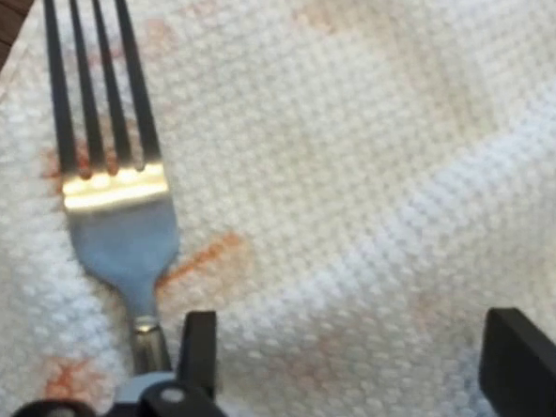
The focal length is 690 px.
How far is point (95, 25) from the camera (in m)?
0.183
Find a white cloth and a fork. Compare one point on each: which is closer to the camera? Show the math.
White cloth: at (492, 110), depth ≈ 19.7 cm
Fork: at (116, 199), depth ≈ 17.5 cm
Compare the depths: 17.5 < 19.7
Closer: fork
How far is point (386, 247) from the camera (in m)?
0.185
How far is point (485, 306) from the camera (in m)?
0.188
